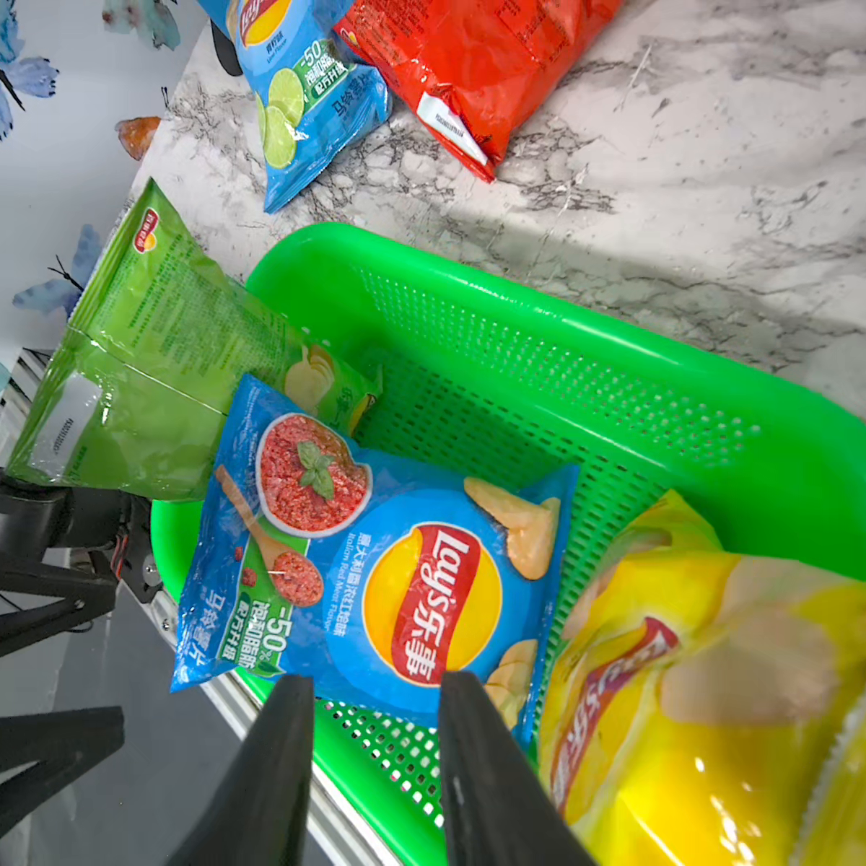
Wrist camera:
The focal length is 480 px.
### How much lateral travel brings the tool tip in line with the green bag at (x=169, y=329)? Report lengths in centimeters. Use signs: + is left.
10.7

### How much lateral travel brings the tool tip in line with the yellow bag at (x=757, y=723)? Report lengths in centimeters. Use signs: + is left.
-8.9

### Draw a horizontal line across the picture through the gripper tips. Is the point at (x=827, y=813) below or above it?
Below

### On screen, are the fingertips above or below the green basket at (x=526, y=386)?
Below

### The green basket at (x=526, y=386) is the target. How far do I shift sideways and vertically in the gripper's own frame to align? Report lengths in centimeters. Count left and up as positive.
(-10.7, -3.3)

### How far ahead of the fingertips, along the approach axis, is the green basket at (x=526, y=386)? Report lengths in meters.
0.242

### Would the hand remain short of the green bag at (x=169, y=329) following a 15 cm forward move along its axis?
Yes

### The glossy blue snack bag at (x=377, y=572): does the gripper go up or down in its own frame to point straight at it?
down

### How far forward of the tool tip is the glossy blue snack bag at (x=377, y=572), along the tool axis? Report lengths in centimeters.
11.8

